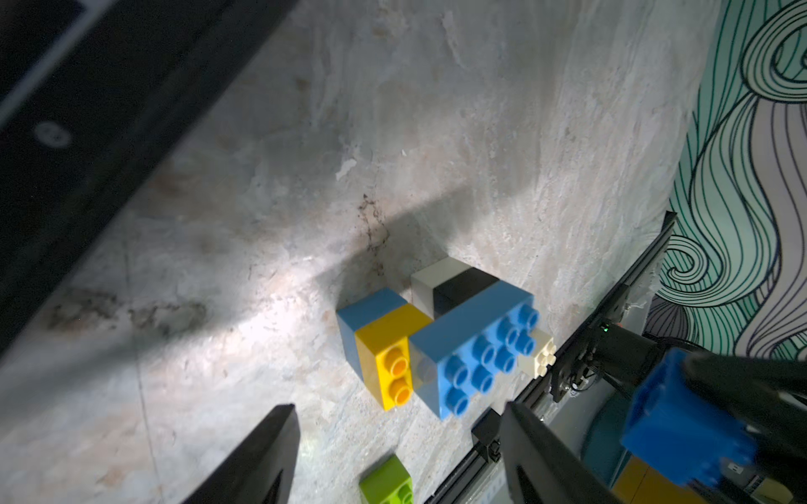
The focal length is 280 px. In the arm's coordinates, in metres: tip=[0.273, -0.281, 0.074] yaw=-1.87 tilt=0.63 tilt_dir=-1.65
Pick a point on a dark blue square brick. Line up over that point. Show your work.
Dark blue square brick: pixel (685, 431)
Where the gripper would land: (328, 330)
Gap right in the picture ≈ 0.086 m
Gap up in the picture ≈ -0.011 m
Picture right, in the arm's axes = (cos(yaw), sin(yaw)) = (cos(-1.87), sin(-1.87)) = (-0.295, -0.956)
Picture up, in the arm's axes = (-sin(yaw), cos(yaw)) = (0.956, -0.295)
Move = gap right × picture right + gap up × picture up = 0.086 × (-0.295, -0.956) + (-0.011) × (0.956, -0.295) = (-0.036, -0.079) m
Goal = tip + move = (0.273, -0.281) + (-0.036, -0.079) = (0.237, -0.360) m
Length of the move = √((-0.036)² + (-0.079)²) = 0.087 m
Lined up before moving (within 0.02 m)? 0.087 ≥ 0.02, so no
